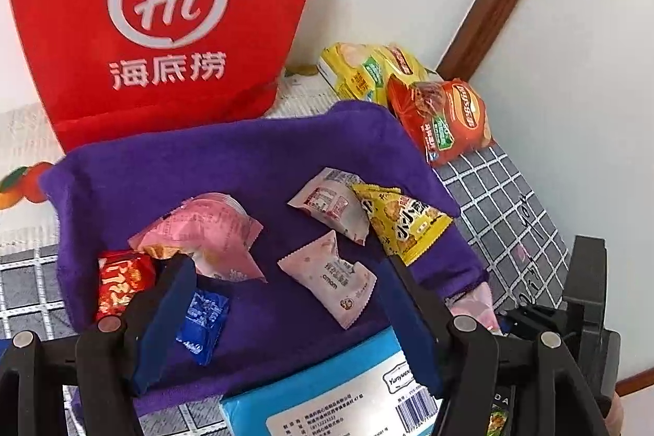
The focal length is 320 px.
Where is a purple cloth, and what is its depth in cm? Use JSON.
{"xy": [240, 169], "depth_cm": 29.1}
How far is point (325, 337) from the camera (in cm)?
22.1
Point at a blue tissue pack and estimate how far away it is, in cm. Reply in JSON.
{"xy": [333, 419], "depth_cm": 14.4}
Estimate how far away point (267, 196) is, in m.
0.29
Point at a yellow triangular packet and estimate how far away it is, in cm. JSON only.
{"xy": [402, 220], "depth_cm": 26.1}
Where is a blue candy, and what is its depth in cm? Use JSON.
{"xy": [200, 323], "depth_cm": 19.2}
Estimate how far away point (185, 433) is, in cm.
15.9
